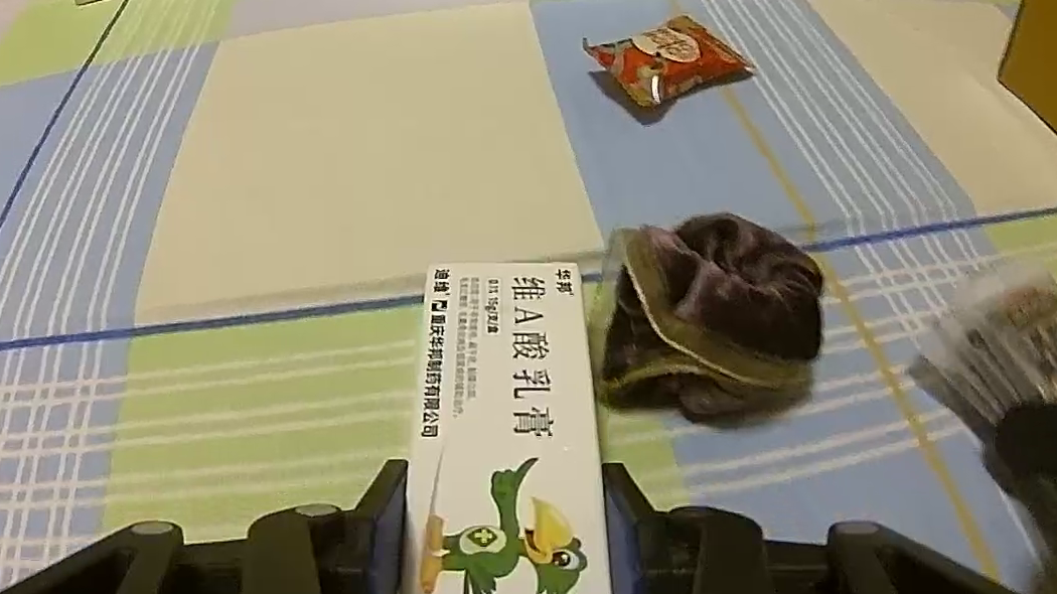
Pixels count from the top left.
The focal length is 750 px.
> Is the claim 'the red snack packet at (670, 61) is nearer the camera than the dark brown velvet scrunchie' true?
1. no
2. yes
1.
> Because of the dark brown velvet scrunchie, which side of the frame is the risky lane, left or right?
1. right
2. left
1.
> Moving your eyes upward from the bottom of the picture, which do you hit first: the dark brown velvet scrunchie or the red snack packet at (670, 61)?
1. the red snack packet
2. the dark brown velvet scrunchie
2.
